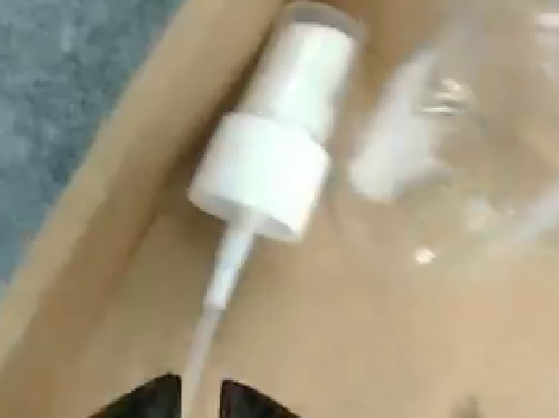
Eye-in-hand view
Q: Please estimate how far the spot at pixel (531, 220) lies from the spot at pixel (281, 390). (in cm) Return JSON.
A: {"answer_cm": 6.1}
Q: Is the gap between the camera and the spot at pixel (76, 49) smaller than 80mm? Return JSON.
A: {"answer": false}
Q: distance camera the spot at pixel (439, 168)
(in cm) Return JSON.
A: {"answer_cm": 14.6}
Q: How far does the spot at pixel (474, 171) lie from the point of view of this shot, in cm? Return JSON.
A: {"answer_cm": 14.6}
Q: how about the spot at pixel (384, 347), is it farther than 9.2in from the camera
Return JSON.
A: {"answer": false}
